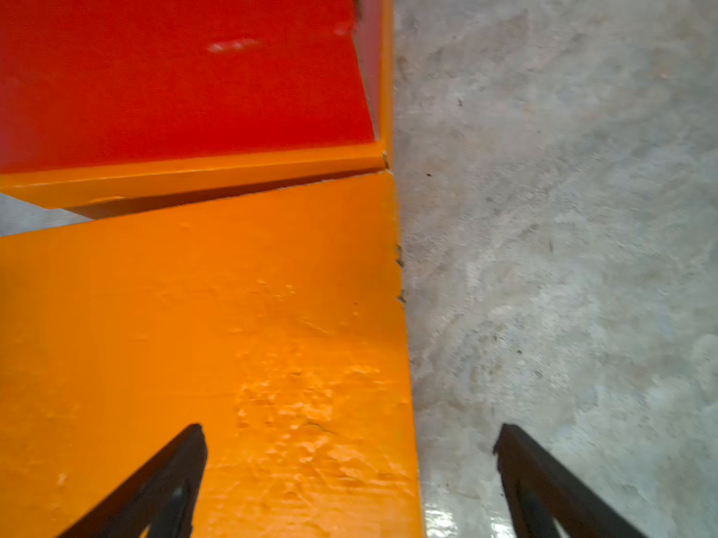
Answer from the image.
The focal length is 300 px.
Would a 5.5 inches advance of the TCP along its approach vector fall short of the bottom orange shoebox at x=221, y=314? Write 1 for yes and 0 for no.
0
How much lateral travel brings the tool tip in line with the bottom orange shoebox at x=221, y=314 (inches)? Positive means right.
-3.3
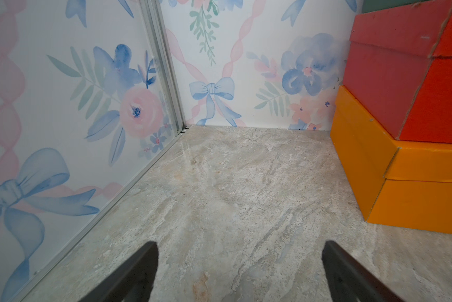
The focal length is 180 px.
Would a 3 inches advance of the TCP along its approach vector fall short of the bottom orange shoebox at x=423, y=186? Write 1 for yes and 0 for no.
1
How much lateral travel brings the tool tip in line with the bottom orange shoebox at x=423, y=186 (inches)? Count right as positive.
+8.1
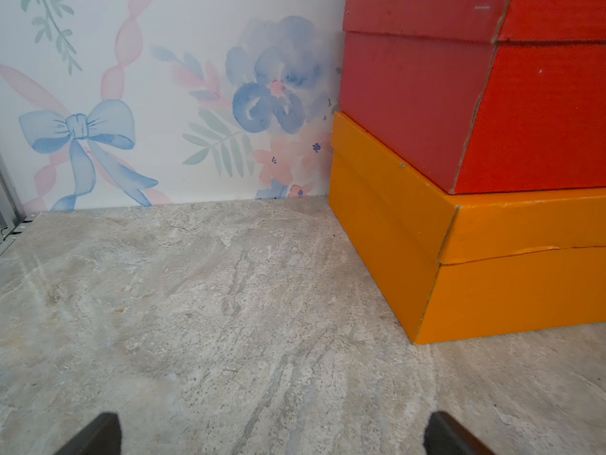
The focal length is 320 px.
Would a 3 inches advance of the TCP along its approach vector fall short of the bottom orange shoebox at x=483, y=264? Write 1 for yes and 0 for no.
1
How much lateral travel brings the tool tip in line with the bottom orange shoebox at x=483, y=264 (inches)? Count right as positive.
+5.5
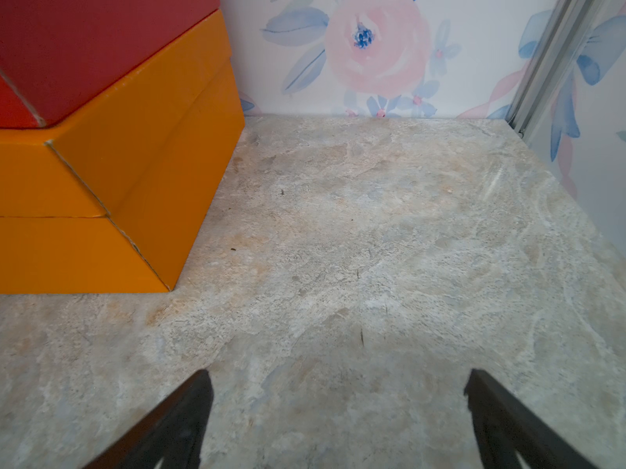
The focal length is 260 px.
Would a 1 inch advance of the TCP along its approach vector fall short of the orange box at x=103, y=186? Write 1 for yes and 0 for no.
1
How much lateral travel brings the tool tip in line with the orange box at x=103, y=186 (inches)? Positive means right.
-5.0
